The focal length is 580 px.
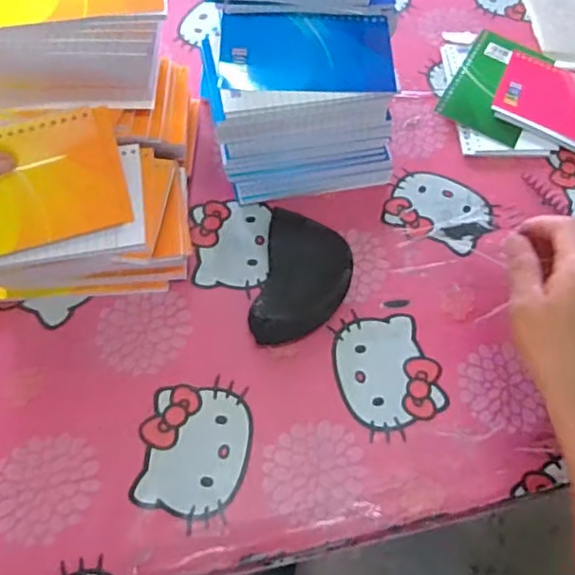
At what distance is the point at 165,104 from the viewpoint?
1.428 feet

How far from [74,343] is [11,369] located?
0.044 metres

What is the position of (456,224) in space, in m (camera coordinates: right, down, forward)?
(0.142, -0.055, 0.484)

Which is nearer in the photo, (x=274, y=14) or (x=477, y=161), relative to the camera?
(x=274, y=14)

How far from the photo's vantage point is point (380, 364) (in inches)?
17.41

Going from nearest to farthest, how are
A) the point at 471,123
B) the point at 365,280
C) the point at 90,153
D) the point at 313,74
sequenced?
the point at 90,153, the point at 313,74, the point at 365,280, the point at 471,123

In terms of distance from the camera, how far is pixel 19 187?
1.197ft

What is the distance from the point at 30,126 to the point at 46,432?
8.03 inches

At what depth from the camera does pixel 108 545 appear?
1.298 ft

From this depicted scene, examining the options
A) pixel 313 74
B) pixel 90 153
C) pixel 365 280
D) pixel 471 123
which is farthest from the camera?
pixel 471 123

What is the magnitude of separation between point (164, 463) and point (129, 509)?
0.033 metres

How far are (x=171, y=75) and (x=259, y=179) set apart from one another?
11.0 centimetres

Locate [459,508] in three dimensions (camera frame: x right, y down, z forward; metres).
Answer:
(0.113, 0.139, 0.410)

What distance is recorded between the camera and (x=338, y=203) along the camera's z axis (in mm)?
488

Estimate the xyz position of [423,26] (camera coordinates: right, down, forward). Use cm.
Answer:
(14.2, -27.2, 56.8)

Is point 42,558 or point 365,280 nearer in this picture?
point 42,558

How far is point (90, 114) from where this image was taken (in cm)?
36.1

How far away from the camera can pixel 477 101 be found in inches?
20.63

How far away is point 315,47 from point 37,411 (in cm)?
32.6

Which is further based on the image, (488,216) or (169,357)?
(488,216)

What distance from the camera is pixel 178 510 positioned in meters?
0.403

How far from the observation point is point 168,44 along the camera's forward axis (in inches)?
21.07

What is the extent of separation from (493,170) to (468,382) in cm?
18.9
